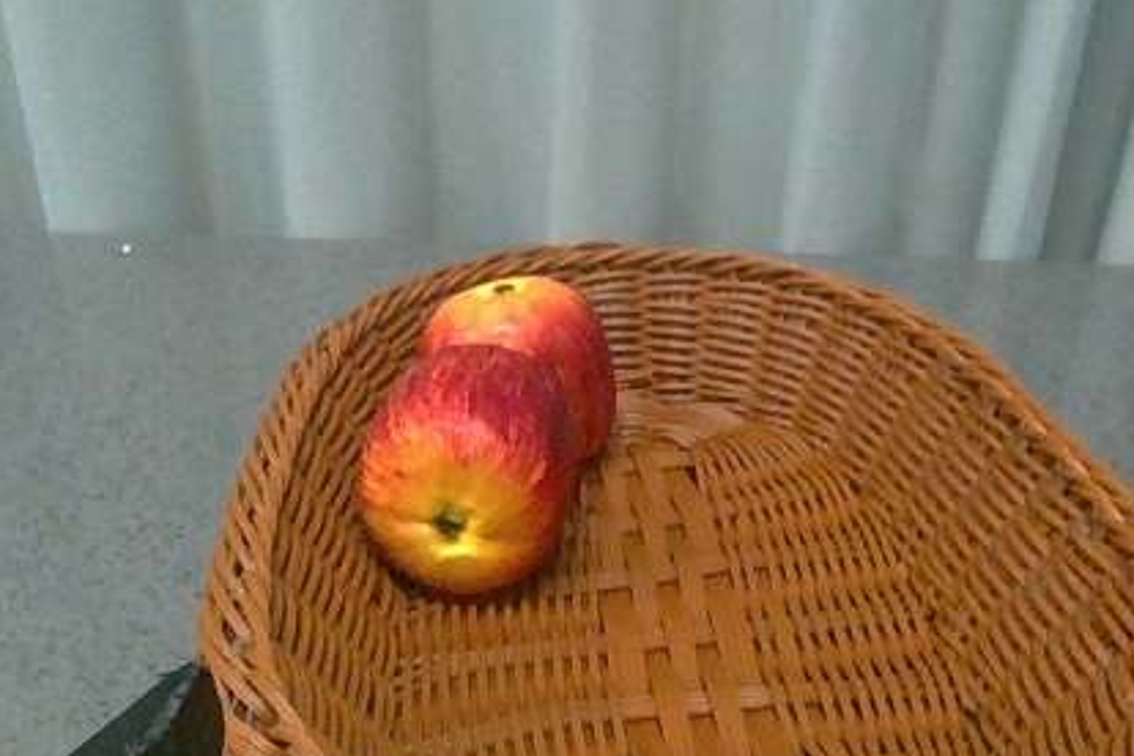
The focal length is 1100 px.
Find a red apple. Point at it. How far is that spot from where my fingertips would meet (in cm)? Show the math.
Where the fingertips would meet: pixel (659, 682), depth ≈ 10.2 cm
Red apple: pixel (530, 313), depth ≈ 37.0 cm
Ahead = object depth − fingertip depth = 37.0 − 10.2 = 26.8 cm
Right of the fingertips ≈ -2.0 cm
Down from the fingertips ≈ -6.8 cm
Distance = √(ahead² + right² + down²) = √(26.8² + (-2.0)² + (-6.8)²) = 27.7 cm
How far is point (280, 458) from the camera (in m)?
0.307
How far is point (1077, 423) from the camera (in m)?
0.476
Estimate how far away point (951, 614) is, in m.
0.325
